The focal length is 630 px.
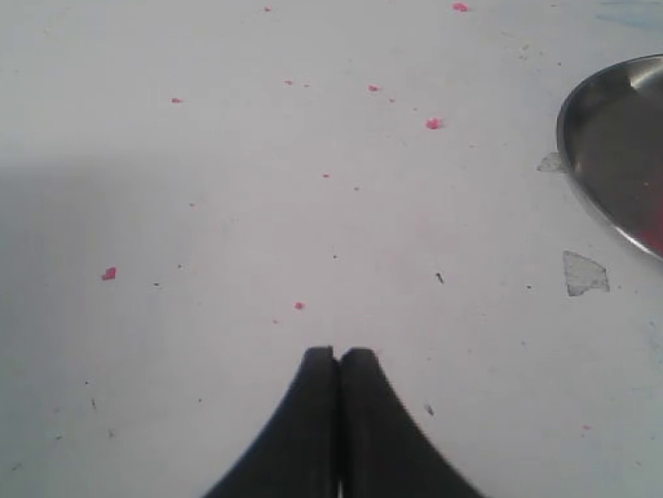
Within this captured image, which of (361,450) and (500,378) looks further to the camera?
(500,378)

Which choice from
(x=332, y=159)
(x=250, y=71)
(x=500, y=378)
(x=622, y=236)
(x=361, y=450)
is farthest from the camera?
(x=250, y=71)

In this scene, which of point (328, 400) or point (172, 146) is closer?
point (328, 400)

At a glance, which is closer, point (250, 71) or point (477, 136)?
point (477, 136)

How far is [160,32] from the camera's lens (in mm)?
524

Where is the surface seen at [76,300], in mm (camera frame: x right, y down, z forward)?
(-122, 25, 307)

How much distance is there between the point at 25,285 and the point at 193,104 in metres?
0.182

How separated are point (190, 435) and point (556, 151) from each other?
28.1cm

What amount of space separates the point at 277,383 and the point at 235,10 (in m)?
0.396

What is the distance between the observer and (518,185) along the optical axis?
37.6cm

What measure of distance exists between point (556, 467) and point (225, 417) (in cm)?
13.0

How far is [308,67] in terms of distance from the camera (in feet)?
1.582

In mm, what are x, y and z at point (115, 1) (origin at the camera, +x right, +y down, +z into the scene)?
(-195, -223, 571)

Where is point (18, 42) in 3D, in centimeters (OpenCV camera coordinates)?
(-25.1, -16.6, 51.0)

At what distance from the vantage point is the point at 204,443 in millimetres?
253

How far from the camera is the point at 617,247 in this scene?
337 millimetres

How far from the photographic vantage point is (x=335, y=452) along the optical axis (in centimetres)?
8.7

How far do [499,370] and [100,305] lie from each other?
0.186 metres

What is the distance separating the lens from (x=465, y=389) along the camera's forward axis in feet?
0.889

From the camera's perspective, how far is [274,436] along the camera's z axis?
0.281 feet

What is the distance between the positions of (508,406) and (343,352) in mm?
73

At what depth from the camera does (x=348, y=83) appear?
18.33 inches

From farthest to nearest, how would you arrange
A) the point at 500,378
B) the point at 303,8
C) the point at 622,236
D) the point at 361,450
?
the point at 303,8 > the point at 622,236 > the point at 500,378 > the point at 361,450
